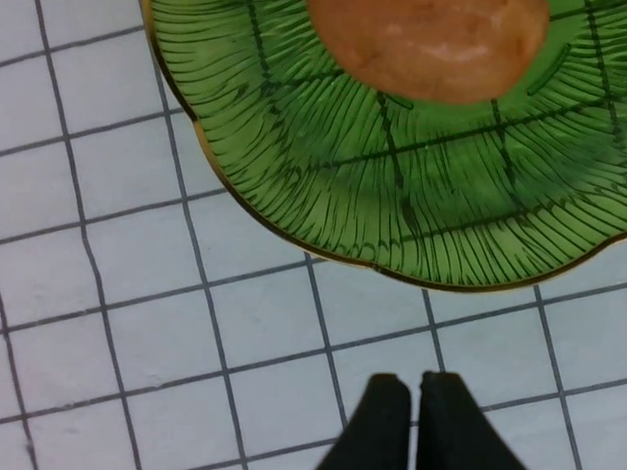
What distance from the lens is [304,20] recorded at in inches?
13.16

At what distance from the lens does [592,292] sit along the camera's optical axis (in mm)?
310

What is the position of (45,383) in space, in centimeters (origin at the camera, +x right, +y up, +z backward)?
(-12.1, -6.8, -35.6)

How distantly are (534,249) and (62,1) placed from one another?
23.9cm

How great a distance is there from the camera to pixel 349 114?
0.33 meters

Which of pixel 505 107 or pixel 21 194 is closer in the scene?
pixel 505 107

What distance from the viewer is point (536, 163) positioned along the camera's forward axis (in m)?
0.31

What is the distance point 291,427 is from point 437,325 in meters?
0.08

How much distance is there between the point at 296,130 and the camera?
332 mm

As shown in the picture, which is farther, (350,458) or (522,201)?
(522,201)

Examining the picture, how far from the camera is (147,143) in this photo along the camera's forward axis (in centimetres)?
34.8

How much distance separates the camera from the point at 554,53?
1.025ft

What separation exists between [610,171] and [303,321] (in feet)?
0.48

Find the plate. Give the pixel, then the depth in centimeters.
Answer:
(493, 209), 31.4 centimeters

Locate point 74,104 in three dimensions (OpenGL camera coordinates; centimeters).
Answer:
(-10.7, 5.9, -35.4)

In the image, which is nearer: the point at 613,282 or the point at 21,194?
the point at 613,282

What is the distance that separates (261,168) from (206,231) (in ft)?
0.15

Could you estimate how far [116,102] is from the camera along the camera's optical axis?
35.1 centimetres
